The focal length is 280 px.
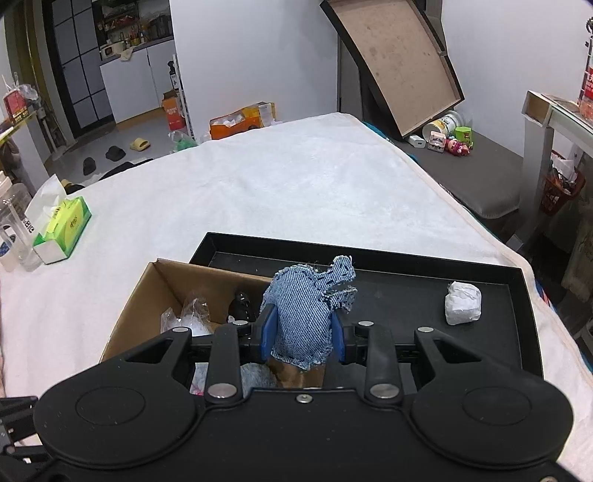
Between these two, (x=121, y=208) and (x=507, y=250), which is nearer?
(x=507, y=250)

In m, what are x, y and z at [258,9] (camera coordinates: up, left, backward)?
(1.235, 0.236, -1.045)

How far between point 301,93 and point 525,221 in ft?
4.662

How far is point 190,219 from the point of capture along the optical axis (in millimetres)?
432

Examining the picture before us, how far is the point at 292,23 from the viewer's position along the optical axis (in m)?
1.164

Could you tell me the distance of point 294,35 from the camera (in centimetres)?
122.2

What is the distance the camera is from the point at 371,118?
659mm

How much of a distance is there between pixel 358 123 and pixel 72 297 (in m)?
0.712

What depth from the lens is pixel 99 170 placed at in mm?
1557

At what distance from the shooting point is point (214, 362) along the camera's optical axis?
0.226ft

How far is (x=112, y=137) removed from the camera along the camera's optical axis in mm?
1952

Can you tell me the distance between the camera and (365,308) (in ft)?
0.975

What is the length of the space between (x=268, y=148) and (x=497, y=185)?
0.534m

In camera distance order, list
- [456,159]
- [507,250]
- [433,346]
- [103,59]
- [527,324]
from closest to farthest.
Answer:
1. [433,346]
2. [527,324]
3. [507,250]
4. [456,159]
5. [103,59]

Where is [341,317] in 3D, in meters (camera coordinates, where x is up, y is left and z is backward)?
(-0.032, -0.017, -0.118)

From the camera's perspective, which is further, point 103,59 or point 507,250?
point 103,59

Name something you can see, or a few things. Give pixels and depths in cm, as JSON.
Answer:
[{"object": "tilted wooden board", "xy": [400, 62], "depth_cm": 60.5}, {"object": "blue denim pouch", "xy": [309, 315], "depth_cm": 13.0}, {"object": "cardboard box", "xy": [148, 296], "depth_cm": 21.6}, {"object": "black tray", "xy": [407, 296], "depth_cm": 30.2}, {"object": "white wad", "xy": [463, 302], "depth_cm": 26.1}]

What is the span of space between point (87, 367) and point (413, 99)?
0.889 m
